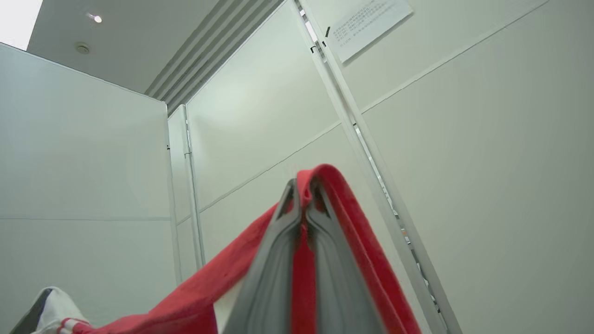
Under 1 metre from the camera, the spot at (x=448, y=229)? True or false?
True.
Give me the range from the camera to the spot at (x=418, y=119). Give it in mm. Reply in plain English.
Looking through the camera, the spot at (x=418, y=119) is about 726 millimetres away.
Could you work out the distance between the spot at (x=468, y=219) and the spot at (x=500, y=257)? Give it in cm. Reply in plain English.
As the crow flies, the spot at (x=468, y=219) to the spot at (x=500, y=257) is 10.9 centimetres.
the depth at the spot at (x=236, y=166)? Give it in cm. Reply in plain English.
The depth of the spot at (x=236, y=166) is 117.9 centimetres.
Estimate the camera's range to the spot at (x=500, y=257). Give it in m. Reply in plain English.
The camera sees the spot at (x=500, y=257) at a depth of 0.540 metres.
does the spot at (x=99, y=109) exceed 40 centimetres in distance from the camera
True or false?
True.
